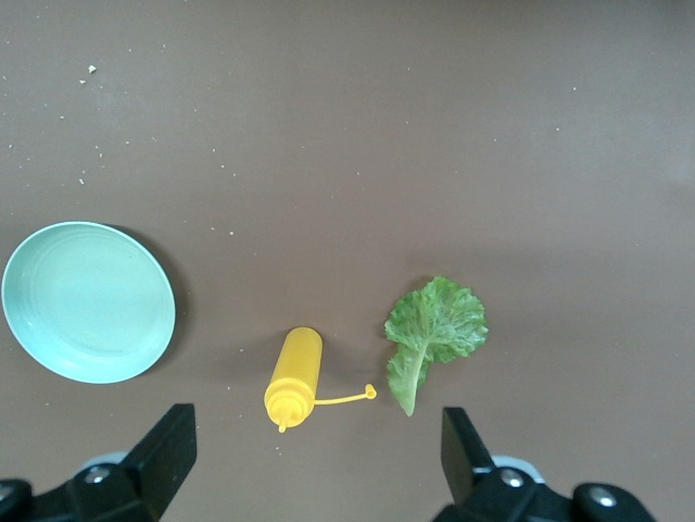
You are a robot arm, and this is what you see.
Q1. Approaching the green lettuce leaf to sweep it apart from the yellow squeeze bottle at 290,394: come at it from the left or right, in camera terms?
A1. left

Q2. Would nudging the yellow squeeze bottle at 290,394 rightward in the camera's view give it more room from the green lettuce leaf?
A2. no

